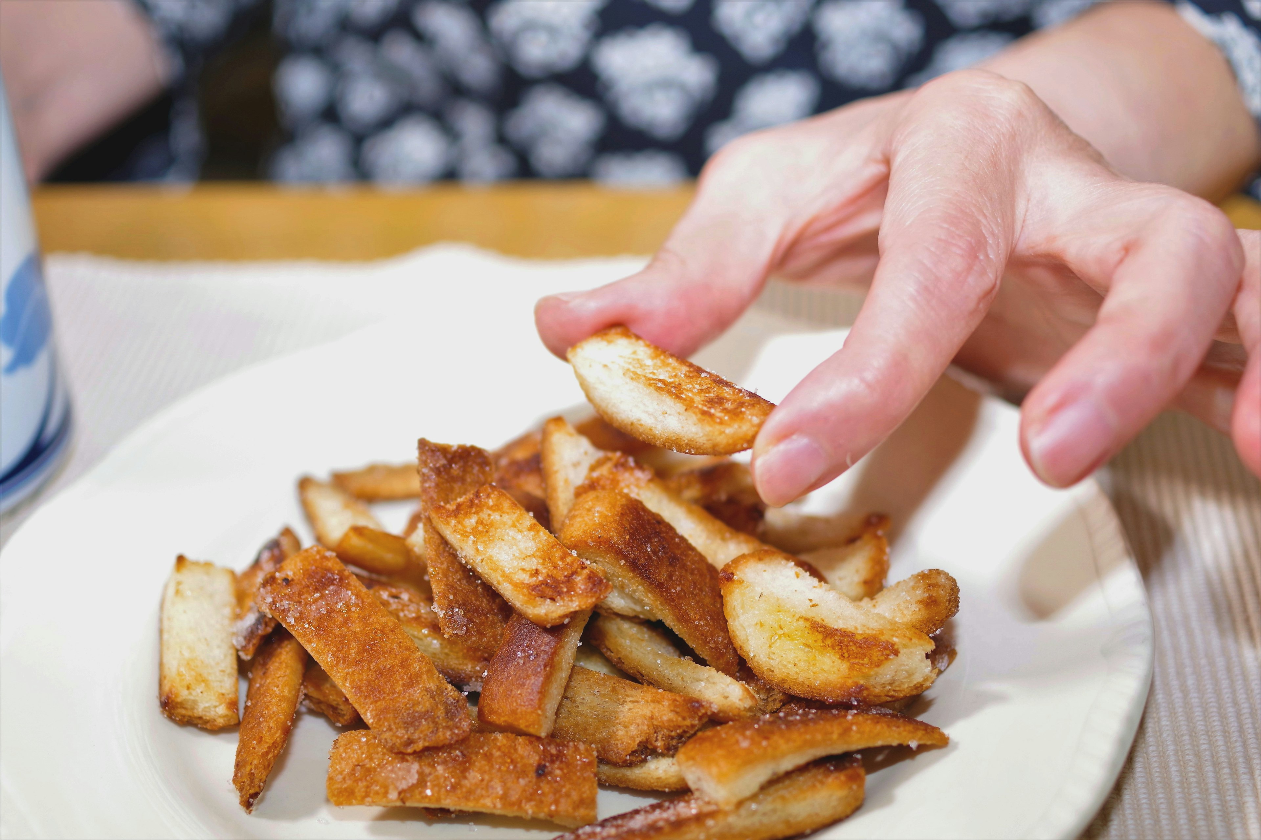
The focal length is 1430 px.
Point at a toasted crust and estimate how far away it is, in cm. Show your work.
Pixel: (469, 776)
Opposite edges: (328, 768), (595, 781)
Span in the image = sqrt((595 - 328)^2 + (781 - 768)^2) = 267 px
Actual span: about 5.3 cm
Distance = focal length * actual span / span in the image = 1430 * 5.3 / 267 = 28.4 cm
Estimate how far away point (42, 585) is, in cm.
33.4
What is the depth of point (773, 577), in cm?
30.7
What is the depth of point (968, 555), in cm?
35.2
